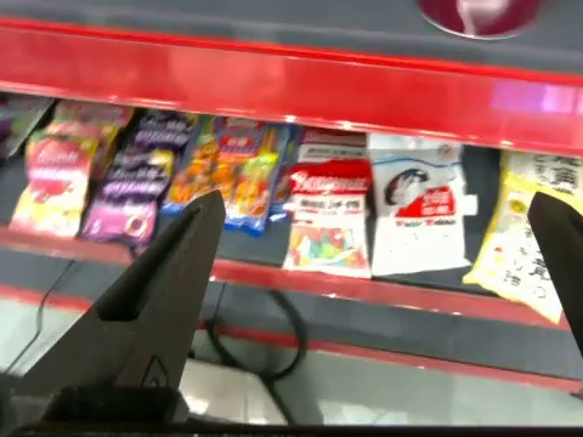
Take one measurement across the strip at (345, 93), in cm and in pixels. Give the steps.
Actual size ≈ 3.7 cm
Opposite edges: (342, 127), (350, 53)
Apparent size = sqrt((350 - 342)^2 + (127 - 53)^2) = 74 px
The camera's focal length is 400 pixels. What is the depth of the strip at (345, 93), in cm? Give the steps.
Depth = focal length * actual size / apparent size = 400 * 3.7 / 74 = 20.0 cm
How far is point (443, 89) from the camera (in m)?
0.193
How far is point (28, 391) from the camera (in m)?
0.062
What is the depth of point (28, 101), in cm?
72.7
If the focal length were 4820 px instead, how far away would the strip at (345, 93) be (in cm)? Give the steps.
Depth = focal length * actual size / apparent size = 4820 * 3.7 / 74 = 241.0 cm
